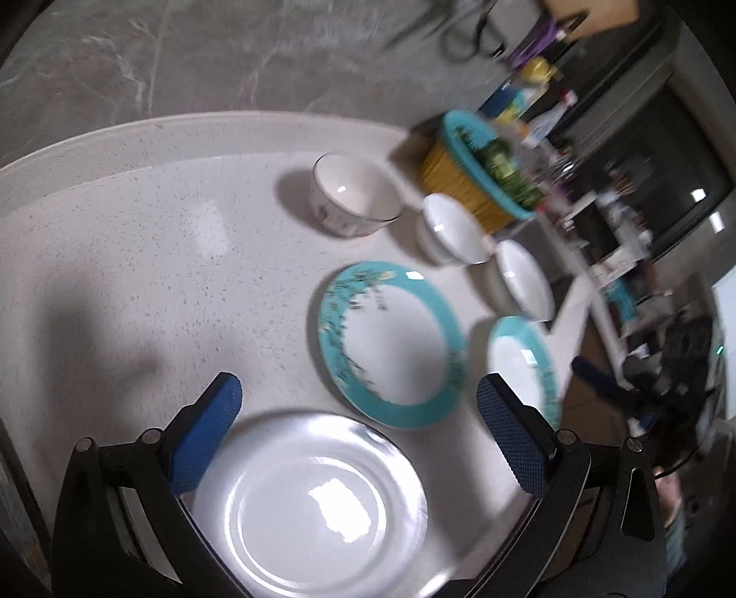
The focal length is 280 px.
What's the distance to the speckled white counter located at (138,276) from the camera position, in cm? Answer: About 21.9 cm.
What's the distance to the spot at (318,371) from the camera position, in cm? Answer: About 26.5 cm.
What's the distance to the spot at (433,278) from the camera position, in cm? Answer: About 41.3 cm.
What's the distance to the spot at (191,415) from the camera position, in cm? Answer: About 7.3 cm.
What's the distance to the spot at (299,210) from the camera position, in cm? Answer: About 34.8 cm.
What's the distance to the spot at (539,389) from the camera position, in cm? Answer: About 40.3 cm.
